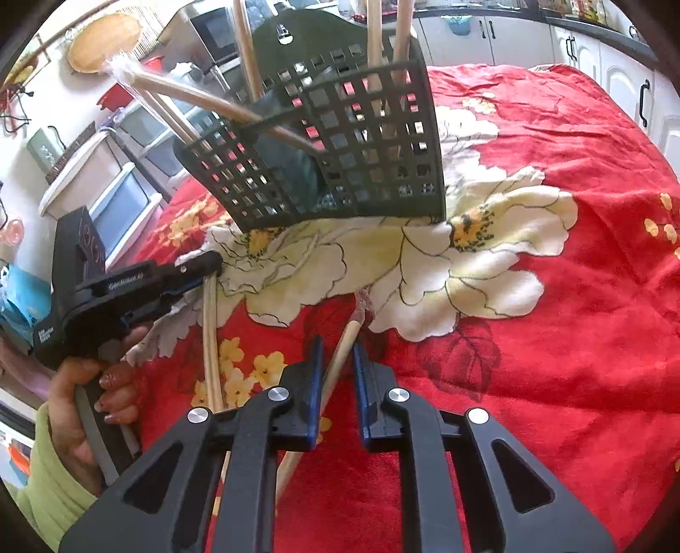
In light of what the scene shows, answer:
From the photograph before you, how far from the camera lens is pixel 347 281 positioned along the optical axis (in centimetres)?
15.3

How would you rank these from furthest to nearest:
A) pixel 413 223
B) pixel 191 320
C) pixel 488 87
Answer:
pixel 488 87 → pixel 191 320 → pixel 413 223

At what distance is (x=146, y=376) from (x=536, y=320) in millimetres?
291

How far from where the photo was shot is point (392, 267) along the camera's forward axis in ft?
0.48

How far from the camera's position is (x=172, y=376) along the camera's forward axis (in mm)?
166

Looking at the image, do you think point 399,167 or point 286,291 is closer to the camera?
point 399,167

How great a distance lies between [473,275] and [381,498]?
121 mm

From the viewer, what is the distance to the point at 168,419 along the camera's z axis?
5.61 inches

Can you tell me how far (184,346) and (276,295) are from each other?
0.09 metres

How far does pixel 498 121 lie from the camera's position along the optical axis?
0.19m

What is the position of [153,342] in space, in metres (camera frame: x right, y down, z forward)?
(-0.176, 0.060, 0.199)

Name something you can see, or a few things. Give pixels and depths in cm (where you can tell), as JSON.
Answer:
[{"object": "flowered tablecloth", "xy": [573, 297]}, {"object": "slotted utensil basket", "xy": [340, 157], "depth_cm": 14.0}]

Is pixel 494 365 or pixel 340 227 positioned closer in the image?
pixel 494 365

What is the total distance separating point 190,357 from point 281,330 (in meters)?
0.09

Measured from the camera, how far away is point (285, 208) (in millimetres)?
185

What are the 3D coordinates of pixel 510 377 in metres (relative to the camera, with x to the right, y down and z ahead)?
(0.079, 0.045, 0.095)

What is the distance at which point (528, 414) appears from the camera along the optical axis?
0.267ft

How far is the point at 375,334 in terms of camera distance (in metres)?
0.13
